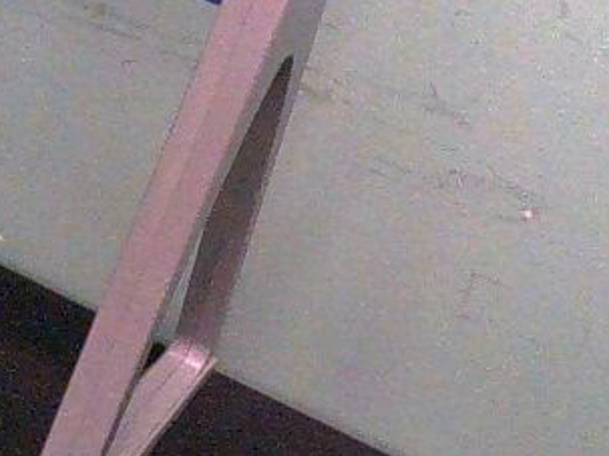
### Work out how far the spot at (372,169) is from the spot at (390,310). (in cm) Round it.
8 cm

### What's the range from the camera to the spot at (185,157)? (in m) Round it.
0.27 m

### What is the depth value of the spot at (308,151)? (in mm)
412 mm

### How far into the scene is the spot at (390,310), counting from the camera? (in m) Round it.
0.43 m

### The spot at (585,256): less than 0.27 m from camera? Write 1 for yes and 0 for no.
0

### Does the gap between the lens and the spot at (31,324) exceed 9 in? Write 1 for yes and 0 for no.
1

